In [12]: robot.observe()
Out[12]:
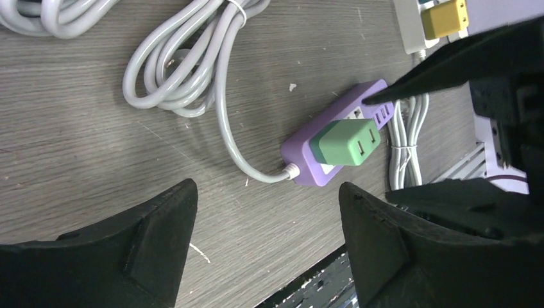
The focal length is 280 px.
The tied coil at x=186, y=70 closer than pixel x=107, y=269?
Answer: no
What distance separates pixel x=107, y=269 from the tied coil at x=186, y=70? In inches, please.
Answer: 5.6
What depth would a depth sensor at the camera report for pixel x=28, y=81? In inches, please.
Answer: 6.2
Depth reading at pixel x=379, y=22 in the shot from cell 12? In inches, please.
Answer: 14.5
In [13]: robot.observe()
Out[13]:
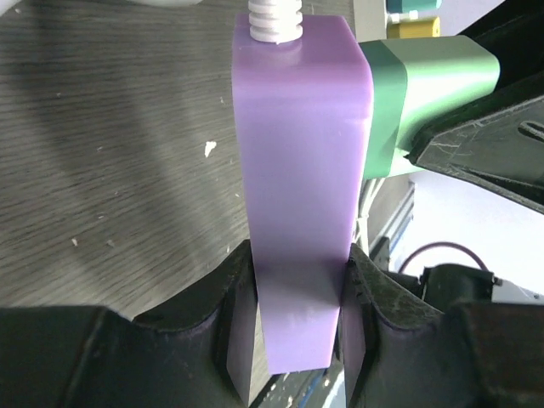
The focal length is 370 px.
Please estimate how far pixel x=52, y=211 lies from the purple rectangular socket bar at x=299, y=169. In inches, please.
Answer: 3.8
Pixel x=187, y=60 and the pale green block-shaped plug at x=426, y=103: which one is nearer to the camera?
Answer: pale green block-shaped plug at x=426, y=103
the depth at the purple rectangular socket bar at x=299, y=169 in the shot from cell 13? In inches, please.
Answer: 3.5
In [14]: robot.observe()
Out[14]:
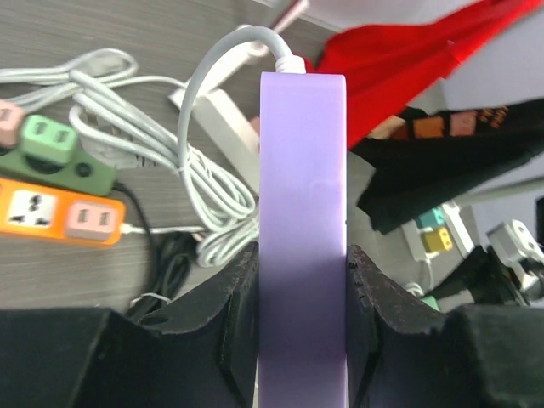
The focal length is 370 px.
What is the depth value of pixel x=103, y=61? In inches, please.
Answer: 18.0
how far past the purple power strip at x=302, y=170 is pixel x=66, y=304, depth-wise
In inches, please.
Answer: 10.9
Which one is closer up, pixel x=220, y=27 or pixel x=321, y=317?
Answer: pixel x=321, y=317
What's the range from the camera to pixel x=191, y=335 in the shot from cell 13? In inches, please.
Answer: 2.2
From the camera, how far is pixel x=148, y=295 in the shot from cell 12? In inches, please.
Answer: 3.5
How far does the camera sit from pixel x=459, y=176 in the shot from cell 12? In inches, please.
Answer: 21.6
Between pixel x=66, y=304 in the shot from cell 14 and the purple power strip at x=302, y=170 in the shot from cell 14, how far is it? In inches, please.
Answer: 14.7
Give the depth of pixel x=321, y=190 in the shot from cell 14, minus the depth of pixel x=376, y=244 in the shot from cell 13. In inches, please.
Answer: -15.4
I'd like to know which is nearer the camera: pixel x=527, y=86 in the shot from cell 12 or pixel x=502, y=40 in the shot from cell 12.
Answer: pixel x=502, y=40 in the shot from cell 12
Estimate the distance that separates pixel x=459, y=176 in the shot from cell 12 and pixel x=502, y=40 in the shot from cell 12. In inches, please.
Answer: 19.8
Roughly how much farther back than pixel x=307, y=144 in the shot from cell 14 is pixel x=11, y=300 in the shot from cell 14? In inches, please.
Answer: 10.1
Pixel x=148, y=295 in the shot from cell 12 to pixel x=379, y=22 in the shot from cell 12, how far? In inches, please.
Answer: 15.9
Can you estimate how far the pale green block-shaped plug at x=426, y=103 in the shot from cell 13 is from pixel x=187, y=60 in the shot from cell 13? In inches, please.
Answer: 4.8
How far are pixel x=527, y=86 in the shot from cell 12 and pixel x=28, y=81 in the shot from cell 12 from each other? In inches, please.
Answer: 11.2
